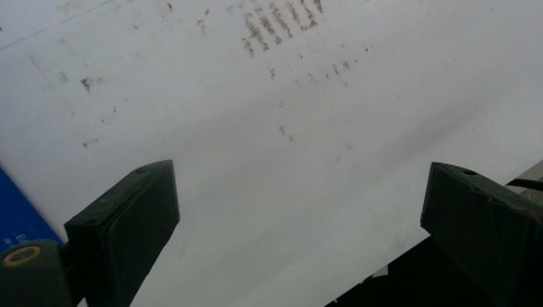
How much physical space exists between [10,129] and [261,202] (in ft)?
0.59

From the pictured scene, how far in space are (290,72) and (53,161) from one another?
18.3cm

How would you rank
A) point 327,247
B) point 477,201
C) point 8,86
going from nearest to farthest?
point 477,201
point 8,86
point 327,247

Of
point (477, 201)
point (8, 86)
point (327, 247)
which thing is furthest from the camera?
point (327, 247)

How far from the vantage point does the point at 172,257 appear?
0.22 metres

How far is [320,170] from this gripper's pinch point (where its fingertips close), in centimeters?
12.6

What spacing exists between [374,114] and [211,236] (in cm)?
17.0

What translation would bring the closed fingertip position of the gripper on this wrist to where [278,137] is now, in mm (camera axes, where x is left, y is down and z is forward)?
(4, -21, 110)

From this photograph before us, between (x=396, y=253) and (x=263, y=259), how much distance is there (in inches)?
5.06

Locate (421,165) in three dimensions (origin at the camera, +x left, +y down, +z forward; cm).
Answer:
(-13.8, 1.1, 25.5)

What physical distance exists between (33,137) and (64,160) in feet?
0.08

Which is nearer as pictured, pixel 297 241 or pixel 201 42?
pixel 201 42

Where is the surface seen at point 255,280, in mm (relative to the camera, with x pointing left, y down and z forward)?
(14, 108, 235)

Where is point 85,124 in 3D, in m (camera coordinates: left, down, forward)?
(0.131, -0.021, 0.193)

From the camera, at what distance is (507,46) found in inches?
10.18

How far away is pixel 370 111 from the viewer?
0.779ft

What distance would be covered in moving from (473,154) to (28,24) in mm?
372

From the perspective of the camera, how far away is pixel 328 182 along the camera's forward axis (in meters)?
0.24

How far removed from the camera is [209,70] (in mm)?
206

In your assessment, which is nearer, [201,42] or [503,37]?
[201,42]

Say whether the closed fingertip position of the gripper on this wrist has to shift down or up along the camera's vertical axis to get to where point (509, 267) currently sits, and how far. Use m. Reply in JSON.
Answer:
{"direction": "down", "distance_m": 0.019}

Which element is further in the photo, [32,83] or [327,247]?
[327,247]

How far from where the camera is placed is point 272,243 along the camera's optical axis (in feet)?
0.77

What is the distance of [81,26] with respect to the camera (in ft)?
0.61

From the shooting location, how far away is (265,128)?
0.22 metres

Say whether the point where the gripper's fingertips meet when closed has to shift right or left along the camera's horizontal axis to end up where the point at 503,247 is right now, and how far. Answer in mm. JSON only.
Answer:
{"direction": "right", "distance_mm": 45}

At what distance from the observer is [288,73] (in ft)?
0.72
